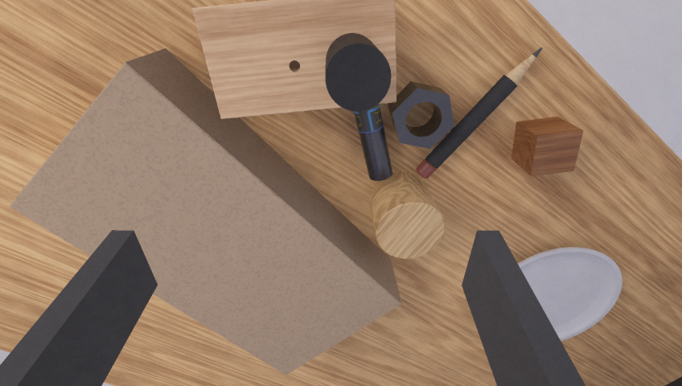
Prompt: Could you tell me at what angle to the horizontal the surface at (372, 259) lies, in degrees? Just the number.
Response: 90

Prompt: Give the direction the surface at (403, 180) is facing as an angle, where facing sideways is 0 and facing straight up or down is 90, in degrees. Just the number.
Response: 0

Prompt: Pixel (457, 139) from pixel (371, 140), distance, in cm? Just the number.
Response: 6.3

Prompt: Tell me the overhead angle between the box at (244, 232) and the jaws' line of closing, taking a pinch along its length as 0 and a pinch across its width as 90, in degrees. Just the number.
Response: 49

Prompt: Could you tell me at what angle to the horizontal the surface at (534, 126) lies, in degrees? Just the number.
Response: 90

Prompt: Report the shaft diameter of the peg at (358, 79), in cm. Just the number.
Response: 2.6

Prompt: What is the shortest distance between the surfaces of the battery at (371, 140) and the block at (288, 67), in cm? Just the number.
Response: 0.6

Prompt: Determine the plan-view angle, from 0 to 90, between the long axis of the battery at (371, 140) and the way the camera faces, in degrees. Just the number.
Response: 10

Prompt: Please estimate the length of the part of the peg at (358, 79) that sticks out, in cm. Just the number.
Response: 4.0

